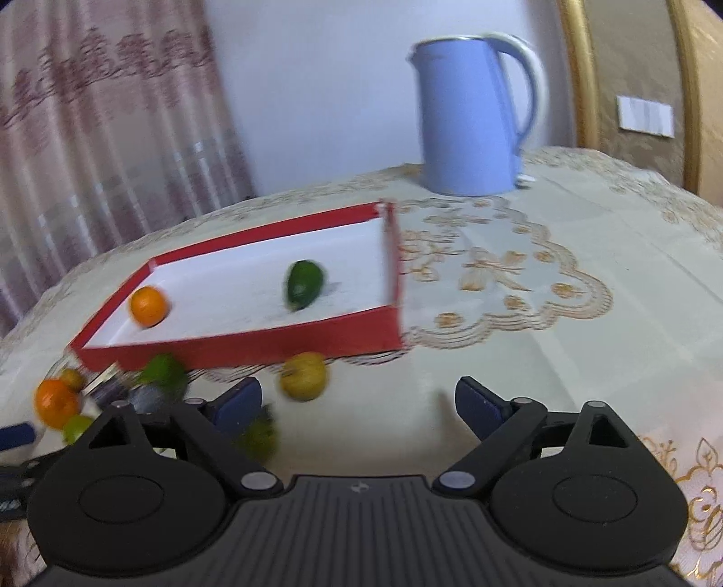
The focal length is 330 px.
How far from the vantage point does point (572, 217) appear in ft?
1.046

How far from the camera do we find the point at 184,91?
3.182 feet

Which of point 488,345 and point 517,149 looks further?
point 517,149

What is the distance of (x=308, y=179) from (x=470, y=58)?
0.952 meters

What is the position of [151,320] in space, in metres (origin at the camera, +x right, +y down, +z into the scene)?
(-0.202, 0.020, 0.287)

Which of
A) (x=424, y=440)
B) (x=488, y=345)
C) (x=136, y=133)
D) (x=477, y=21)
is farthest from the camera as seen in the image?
(x=136, y=133)

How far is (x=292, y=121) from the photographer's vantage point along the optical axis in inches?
43.05

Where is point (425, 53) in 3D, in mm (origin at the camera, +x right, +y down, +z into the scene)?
(89, -325, 353)

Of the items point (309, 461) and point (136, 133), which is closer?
point (309, 461)

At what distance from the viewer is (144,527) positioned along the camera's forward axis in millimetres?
36

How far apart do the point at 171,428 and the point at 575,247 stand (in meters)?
0.330

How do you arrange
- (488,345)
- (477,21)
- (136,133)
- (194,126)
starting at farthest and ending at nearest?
(194,126)
(136,133)
(477,21)
(488,345)

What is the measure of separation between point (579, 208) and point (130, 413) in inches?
17.50

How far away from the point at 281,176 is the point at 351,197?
0.861 meters

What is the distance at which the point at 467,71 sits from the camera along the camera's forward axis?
342 mm

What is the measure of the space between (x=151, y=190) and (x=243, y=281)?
897 millimetres

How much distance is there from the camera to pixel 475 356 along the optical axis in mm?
192

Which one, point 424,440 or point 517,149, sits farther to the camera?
point 517,149

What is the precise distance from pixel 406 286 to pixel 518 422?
0.652ft

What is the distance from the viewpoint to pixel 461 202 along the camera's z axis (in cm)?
41.2

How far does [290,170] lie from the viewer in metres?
1.218

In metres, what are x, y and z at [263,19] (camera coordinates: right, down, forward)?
(-0.341, -1.010, 0.867)

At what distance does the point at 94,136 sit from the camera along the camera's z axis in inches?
28.50
